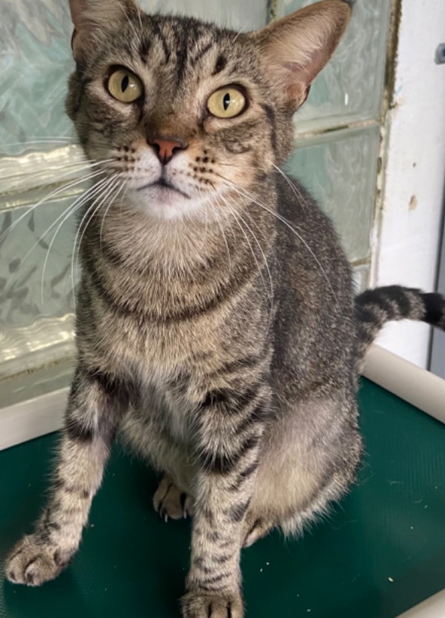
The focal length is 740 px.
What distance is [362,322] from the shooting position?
1099 mm

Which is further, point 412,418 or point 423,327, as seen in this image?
point 423,327

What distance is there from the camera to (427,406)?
111cm

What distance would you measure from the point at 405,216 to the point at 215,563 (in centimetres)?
97

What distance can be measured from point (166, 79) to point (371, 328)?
1.76 ft

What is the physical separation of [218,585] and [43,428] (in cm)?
40

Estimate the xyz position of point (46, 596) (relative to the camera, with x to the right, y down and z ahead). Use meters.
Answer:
(-0.19, 0.31, 0.81)

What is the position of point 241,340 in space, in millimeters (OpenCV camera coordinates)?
(20, 32, 766)

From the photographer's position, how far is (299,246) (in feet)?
3.02

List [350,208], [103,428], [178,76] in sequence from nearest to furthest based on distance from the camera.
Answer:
[178,76] < [103,428] < [350,208]

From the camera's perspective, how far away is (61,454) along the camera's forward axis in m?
0.85

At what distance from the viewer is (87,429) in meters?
0.84

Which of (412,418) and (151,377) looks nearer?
(151,377)

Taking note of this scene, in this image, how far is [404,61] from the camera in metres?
1.39

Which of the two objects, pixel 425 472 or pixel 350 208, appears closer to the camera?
pixel 425 472

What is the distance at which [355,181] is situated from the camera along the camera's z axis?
145 cm

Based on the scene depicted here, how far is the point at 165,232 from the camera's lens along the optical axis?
76cm

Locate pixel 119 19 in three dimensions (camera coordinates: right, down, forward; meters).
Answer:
(-0.11, -0.31, 0.77)

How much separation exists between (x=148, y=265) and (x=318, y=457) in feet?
1.13

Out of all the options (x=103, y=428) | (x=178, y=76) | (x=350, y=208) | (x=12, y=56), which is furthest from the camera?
(x=350, y=208)

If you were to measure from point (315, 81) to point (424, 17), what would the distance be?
0.27 meters

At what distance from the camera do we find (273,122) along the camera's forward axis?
769mm

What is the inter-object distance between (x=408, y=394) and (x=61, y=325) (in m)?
0.57
